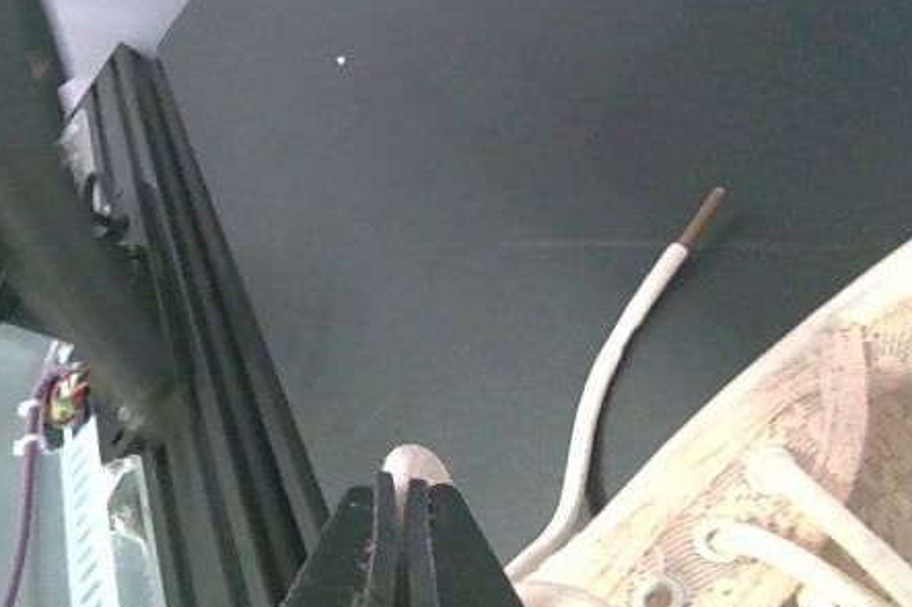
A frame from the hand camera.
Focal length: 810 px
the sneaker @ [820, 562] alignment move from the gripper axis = Right: 2.7 in / down: 1.2 in.
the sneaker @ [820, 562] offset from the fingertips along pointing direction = 0.9 in.
